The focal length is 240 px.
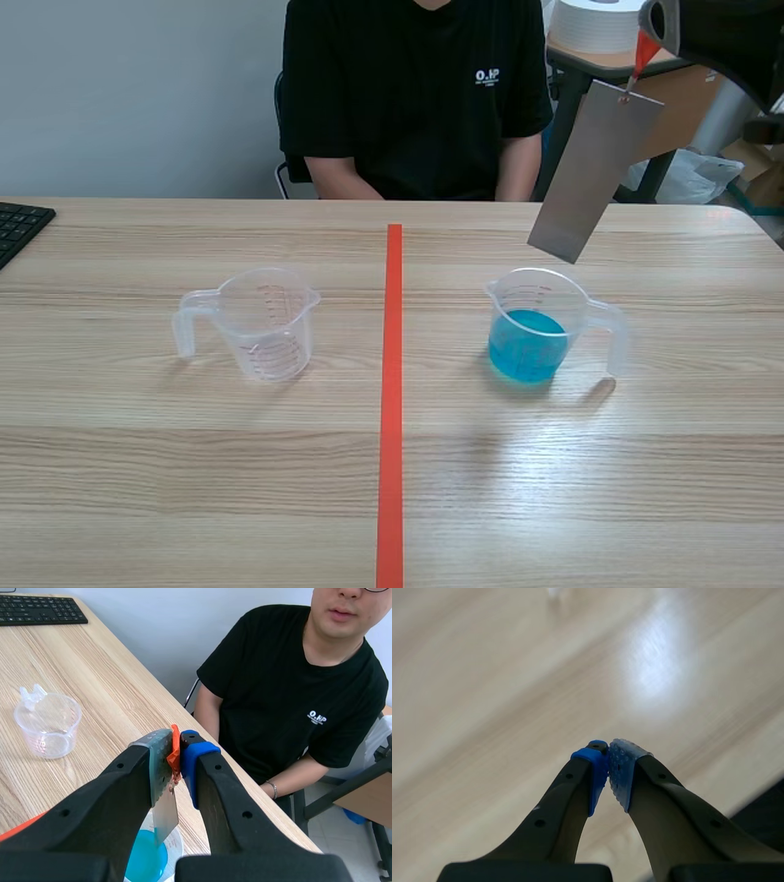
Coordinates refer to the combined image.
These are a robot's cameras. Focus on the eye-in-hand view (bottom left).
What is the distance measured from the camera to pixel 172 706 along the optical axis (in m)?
0.623

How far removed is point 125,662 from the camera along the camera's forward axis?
2.179ft

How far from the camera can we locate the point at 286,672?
61.6cm

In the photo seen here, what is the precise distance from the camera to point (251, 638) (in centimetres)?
62.8

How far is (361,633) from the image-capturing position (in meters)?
0.487

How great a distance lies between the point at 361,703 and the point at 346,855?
1307 millimetres

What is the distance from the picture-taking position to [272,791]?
698mm

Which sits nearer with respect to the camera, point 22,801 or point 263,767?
point 22,801

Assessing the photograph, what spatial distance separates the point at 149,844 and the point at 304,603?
0.891 meters

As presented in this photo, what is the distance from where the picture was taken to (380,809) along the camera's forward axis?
1.122 metres

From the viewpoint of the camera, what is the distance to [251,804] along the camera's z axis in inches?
2.75

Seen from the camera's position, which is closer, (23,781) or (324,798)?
(23,781)

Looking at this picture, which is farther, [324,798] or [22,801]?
[324,798]

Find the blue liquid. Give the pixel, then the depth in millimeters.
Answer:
[147,857], 366 millimeters

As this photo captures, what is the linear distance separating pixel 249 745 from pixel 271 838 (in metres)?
0.670

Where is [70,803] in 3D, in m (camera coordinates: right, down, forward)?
(-0.035, 0.019, 0.065)

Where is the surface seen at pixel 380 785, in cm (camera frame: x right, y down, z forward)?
(76.8, 21.8, 100.6)

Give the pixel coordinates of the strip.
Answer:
[164, 805]

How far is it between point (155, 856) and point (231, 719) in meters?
0.451
